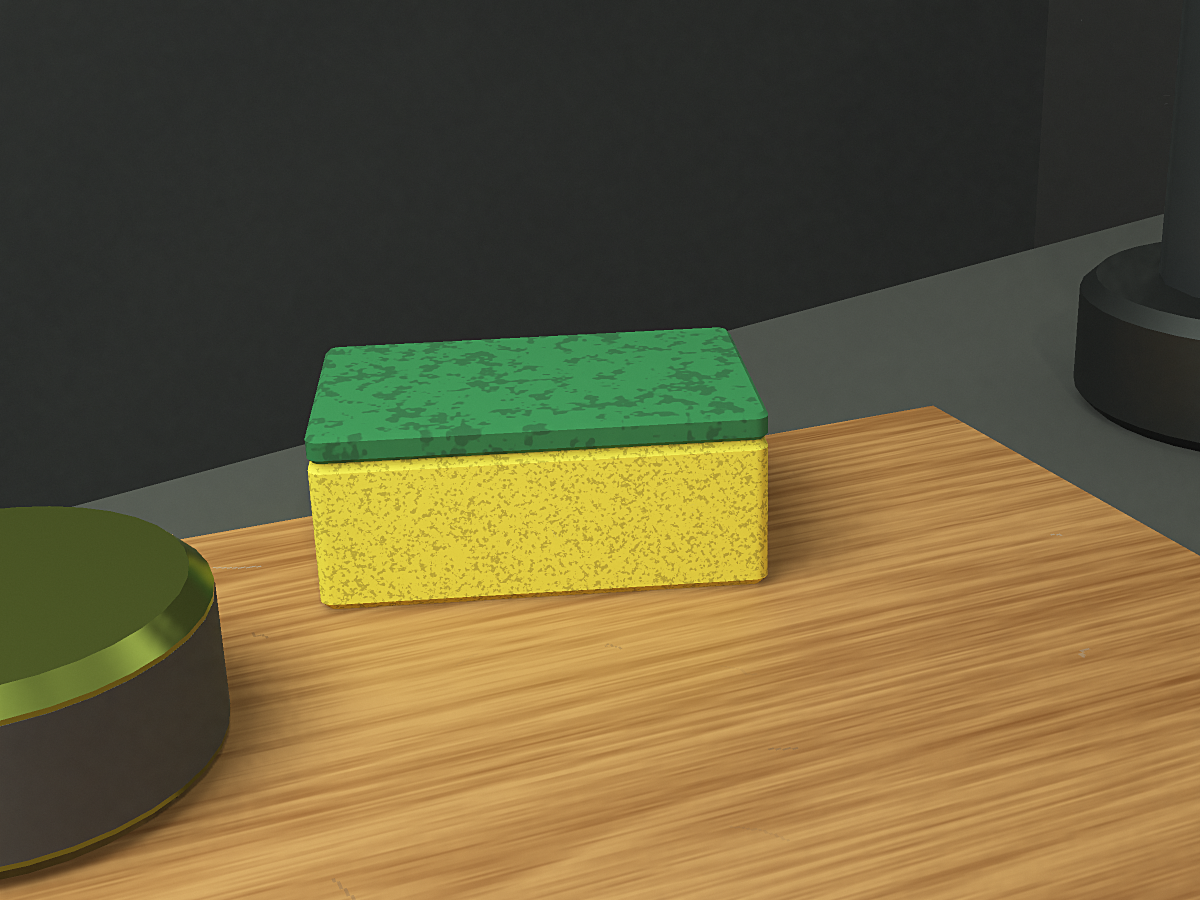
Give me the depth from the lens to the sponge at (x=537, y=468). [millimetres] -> 361 mm
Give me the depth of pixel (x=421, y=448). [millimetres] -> 357 mm
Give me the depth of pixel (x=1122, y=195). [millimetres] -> 2766 mm
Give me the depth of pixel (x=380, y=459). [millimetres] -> 358 mm
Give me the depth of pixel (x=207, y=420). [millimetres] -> 794 mm
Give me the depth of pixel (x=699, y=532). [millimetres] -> 369 mm
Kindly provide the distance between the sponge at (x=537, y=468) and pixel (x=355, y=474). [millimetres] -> 38 mm
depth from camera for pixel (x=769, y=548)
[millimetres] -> 394 mm
